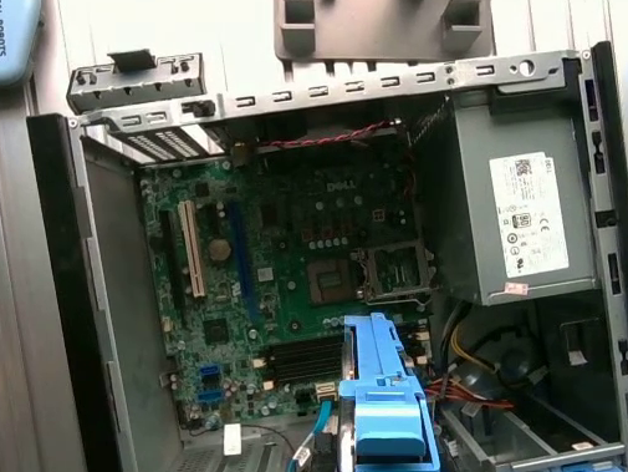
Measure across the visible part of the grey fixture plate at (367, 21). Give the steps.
Real size ≈ 18.9 cm
Edge pixels: (275, 11), (489, 11)
Size in pixels = 489 − 275 = 214 px
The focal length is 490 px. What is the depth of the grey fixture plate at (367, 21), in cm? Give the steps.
Distance = focal length × real size ÷ size in pixels = 490 × 18.9 ÷ 214 = 43.3 cm
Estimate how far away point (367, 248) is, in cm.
45.2
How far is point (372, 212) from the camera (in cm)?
45.4
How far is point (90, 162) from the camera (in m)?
0.361
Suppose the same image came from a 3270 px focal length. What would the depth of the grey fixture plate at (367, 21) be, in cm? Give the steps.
Distance = focal length × real size ÷ size in pixels = 3270 × 18.9 ÷ 214 = 288.8 cm
